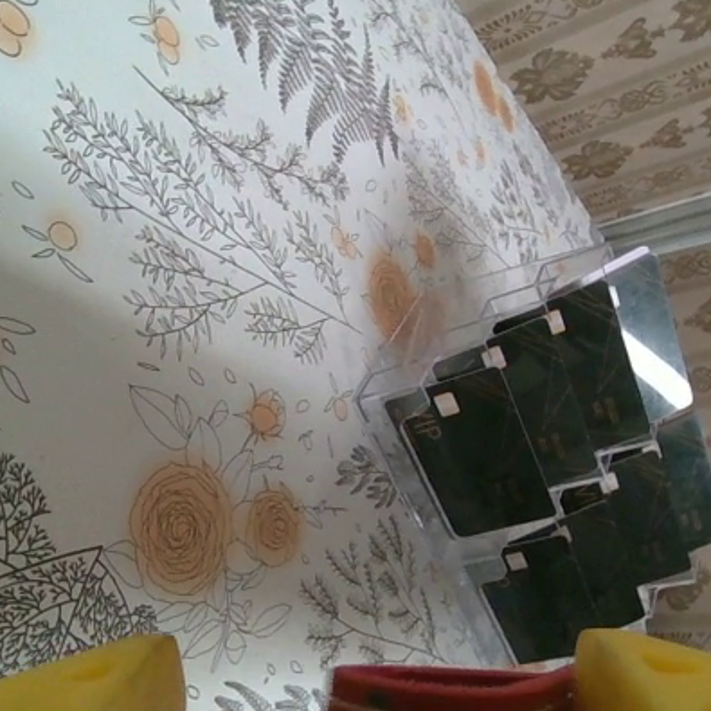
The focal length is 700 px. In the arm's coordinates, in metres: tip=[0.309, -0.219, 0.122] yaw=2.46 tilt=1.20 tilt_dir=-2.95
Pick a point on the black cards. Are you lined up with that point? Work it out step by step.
Black cards: at (533, 432)
Spot straight below the gripper: (381, 662)
Gap right in the picture ~ 0.216 m
Gap up in the picture ~ 0.097 m
Picture right, in the arm's axes = (cos(yaw), sin(yaw)) = (cos(2.46), sin(2.46)) = (-0.777, 0.630)
Picture up, in the arm's axes = (-sin(yaw), cos(yaw)) = (-0.630, -0.777)
Move = gap right * picture right + gap up * picture up = 0.216 * (-0.777, 0.630) + 0.097 * (-0.630, -0.777) = (-0.229, 0.061) m
Goal = tip + move = (0.309, -0.219) + (-0.229, 0.061) = (0.080, -0.158) m
Distance to move = sqrt((-0.229)**2 + 0.061**2) = 0.237 m
Lined up (within 0.02 m)? 0.237 >= 0.02, so no
